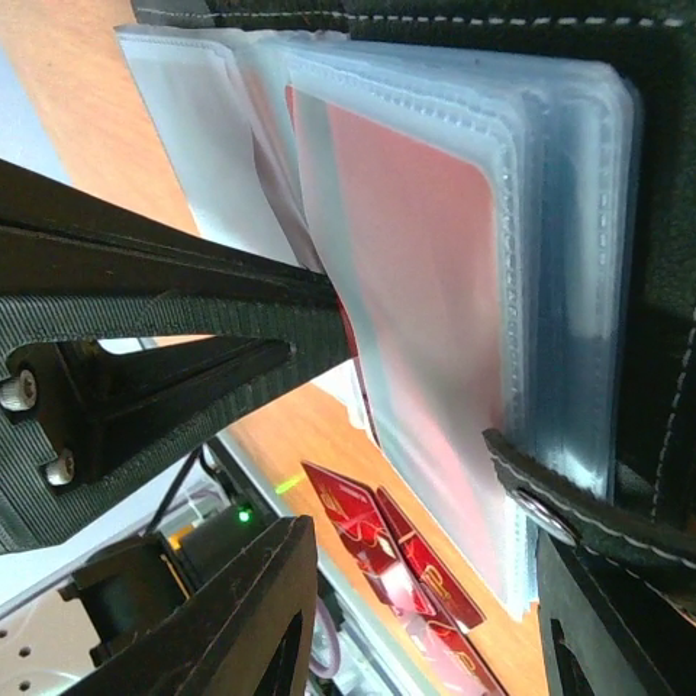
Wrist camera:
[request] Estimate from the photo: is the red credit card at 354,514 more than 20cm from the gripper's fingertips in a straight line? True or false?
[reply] false
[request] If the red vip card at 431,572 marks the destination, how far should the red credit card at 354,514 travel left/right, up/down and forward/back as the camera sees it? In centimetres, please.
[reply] 3.1cm to the right, 0.7cm down, 4.3cm back
